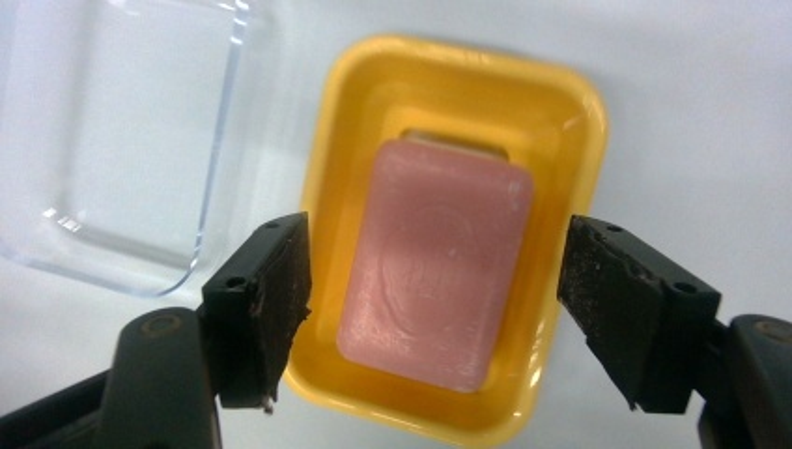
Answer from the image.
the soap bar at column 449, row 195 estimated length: 75mm
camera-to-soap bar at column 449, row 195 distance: 127mm
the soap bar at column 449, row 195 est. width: 50mm
